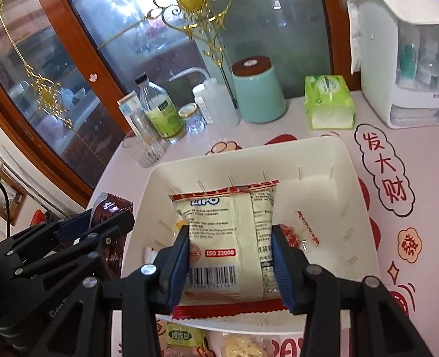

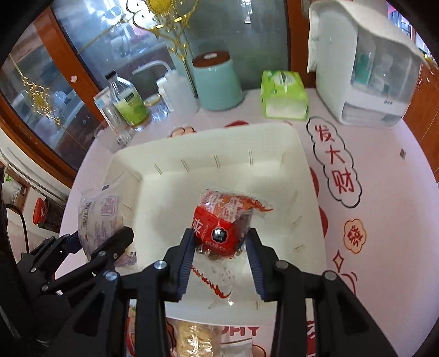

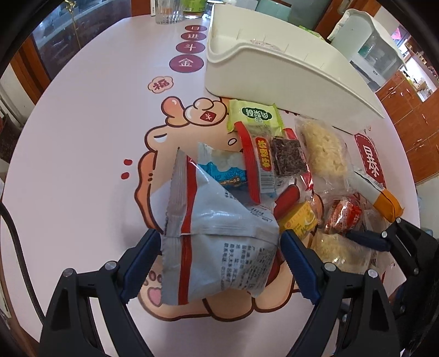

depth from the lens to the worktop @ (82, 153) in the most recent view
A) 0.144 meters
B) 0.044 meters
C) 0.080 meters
A
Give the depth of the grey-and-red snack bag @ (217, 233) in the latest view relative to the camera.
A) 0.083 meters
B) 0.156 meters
A
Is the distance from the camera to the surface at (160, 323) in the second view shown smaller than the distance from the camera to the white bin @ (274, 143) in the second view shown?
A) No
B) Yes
B
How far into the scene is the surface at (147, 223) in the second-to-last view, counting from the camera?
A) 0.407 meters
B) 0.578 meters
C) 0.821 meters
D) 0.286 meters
D
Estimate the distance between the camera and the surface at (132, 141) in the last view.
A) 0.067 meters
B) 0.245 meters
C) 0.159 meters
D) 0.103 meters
C
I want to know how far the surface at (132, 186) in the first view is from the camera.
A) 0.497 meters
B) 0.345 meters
A
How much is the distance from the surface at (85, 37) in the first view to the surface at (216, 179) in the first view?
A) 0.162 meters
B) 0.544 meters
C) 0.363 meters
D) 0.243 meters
B
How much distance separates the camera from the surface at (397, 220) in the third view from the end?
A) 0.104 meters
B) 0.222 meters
B
